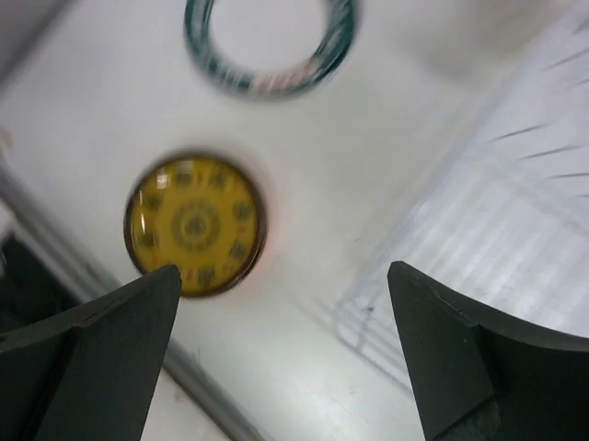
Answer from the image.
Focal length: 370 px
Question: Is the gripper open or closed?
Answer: The gripper is open.

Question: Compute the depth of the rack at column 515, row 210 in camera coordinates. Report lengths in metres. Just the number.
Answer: 0.352

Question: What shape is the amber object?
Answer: Round, like a disc

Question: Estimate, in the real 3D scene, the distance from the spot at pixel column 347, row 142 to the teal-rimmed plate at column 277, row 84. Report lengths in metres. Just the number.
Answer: 0.097

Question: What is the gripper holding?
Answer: The gripper isn't holding anything.

